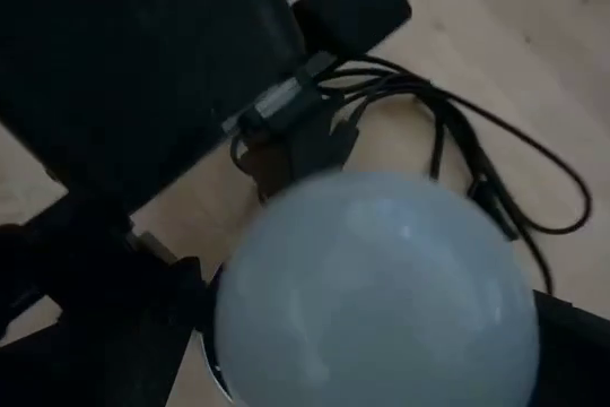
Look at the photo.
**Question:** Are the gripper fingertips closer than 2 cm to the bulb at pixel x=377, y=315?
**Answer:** no

